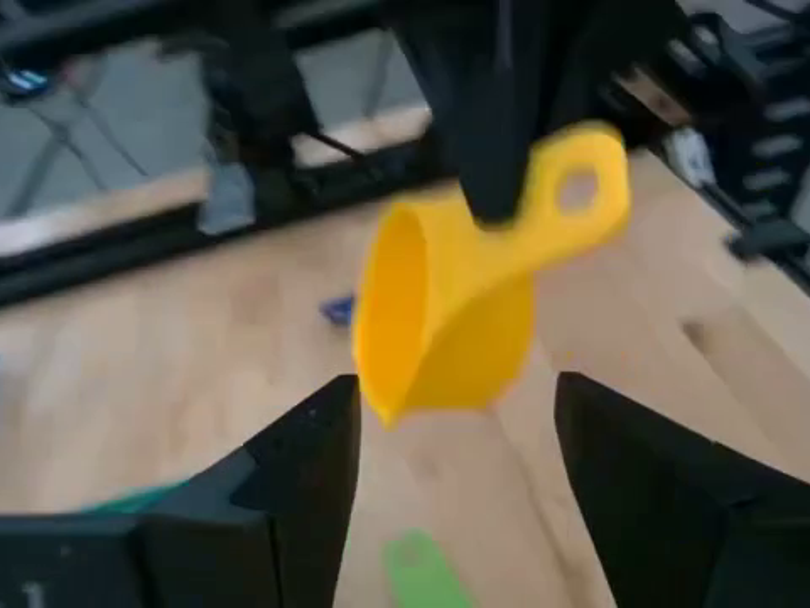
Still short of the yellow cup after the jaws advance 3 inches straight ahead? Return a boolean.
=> false
